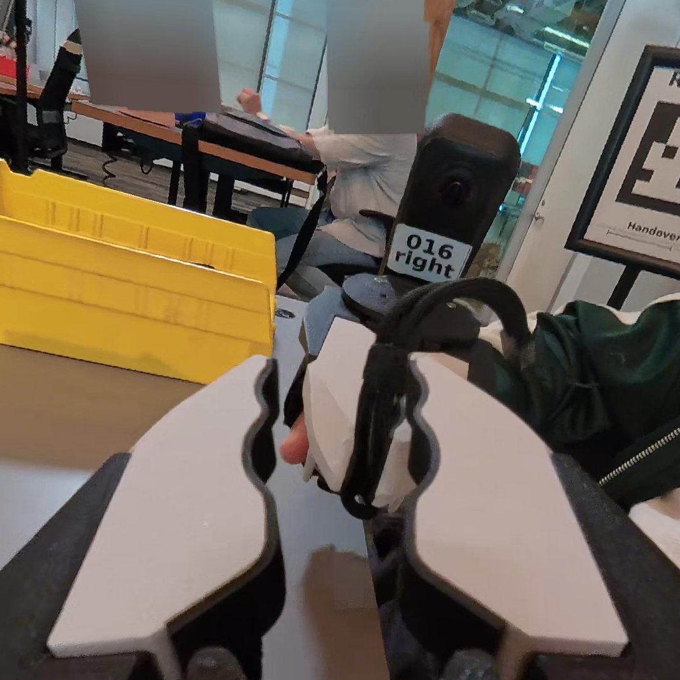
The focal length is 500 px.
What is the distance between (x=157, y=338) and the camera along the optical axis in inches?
16.00

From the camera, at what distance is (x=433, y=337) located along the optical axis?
23.4cm

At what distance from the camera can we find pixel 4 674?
5.6 centimetres

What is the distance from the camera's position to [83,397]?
36.4 cm

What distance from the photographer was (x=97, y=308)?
392mm
